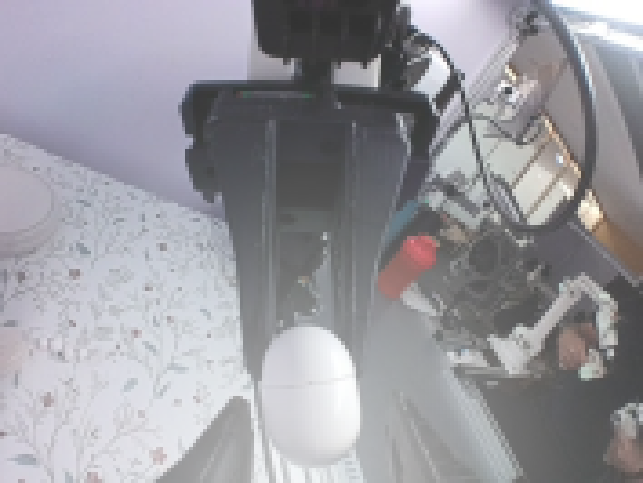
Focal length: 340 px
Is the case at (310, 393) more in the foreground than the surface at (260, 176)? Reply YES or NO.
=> YES.
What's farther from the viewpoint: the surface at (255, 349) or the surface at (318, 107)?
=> The surface at (318, 107).
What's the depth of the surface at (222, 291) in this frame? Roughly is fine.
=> Around 52cm.
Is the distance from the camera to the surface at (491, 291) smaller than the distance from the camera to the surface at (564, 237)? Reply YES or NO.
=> YES.
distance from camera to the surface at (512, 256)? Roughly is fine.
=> Around 231cm.
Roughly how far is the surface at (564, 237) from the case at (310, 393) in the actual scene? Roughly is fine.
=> Around 381cm.
